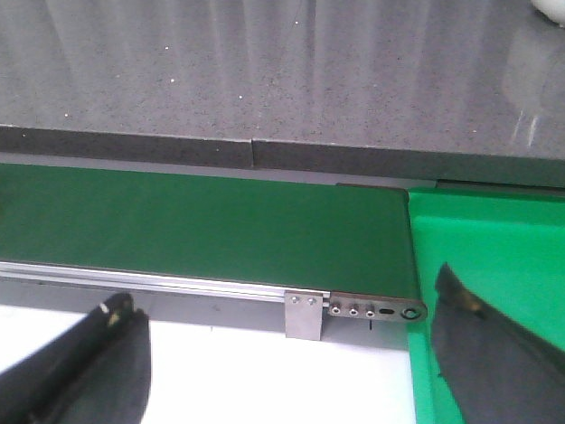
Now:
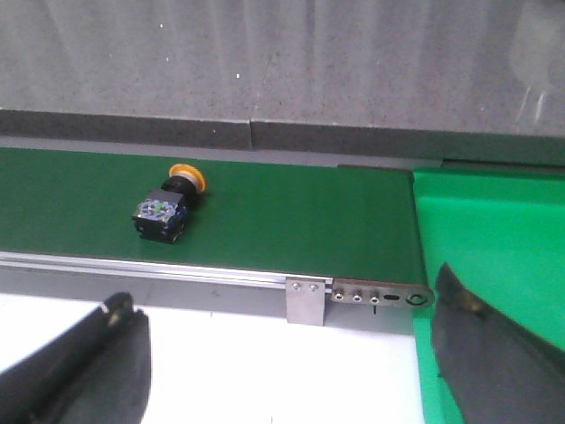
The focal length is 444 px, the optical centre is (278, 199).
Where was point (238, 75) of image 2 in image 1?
[240, 96]
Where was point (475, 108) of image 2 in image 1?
[468, 130]
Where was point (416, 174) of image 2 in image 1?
[411, 193]
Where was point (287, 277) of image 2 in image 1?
[286, 290]
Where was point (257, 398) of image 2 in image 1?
[255, 410]
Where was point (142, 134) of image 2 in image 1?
[147, 152]
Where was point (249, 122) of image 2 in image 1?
[250, 141]
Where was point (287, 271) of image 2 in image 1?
[285, 285]
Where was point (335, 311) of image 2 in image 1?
[332, 326]
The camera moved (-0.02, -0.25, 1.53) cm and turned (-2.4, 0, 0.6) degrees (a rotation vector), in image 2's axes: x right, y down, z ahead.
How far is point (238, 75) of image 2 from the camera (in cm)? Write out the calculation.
Same point in image 1: (240, 96)
Lens distortion: small
Corrected for the turn = (240, 96) rotated by (2.4, 0, -0.6) degrees = (238, 77)
Shift in y = 77 - 75 = 2 px, too small to triangulate
Estimated depth ≈ 58.5 cm
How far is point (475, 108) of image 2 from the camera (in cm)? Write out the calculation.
Same point in image 1: (468, 130)
Lens distortion: small
Corrected for the turn = (468, 130) rotated by (2.4, 0, -0.6) degrees = (469, 109)
Shift in x = 469 - 475 = -6 px, too small to triangulate
Estimated depth ≈ 51.2 cm
